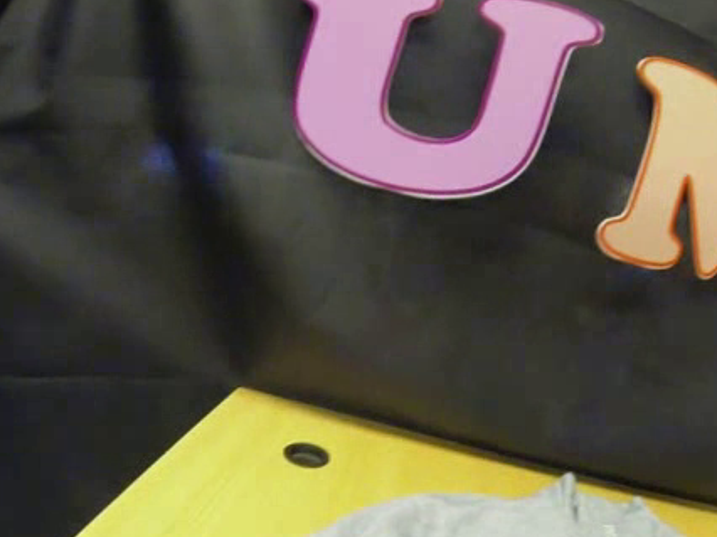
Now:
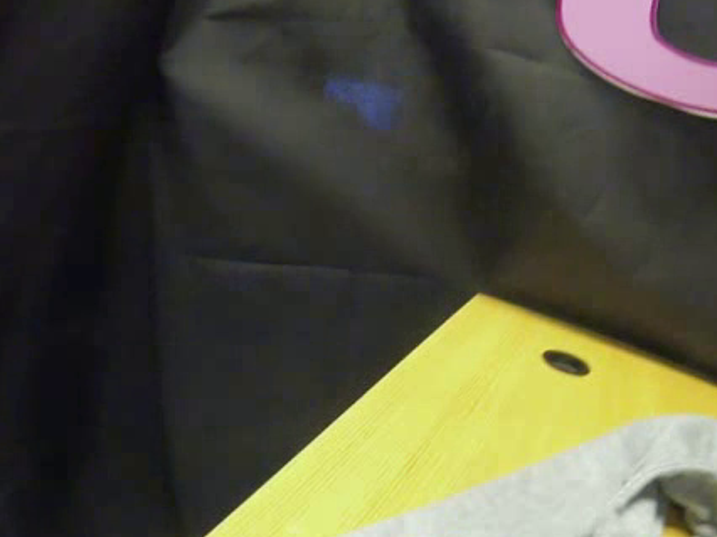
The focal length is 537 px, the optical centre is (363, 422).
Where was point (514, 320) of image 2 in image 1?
[265, 414]
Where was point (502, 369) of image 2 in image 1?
[241, 468]
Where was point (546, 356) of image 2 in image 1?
[288, 449]
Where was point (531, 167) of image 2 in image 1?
[266, 266]
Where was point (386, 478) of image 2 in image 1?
out of view
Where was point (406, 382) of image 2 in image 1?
[136, 495]
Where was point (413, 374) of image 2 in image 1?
[144, 485]
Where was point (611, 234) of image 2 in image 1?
[346, 323]
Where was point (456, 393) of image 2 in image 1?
[180, 500]
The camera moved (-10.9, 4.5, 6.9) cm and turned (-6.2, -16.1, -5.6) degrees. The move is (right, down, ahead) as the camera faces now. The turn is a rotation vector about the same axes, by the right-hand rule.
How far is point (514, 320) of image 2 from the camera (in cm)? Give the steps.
Same point in image 1: (265, 414)
Lens distortion: too large to triangulate
Depth ≈ 58.9 cm
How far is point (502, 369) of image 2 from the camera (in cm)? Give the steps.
Same point in image 1: (241, 468)
Lens distortion: too large to triangulate
Depth ≈ 47.7 cm
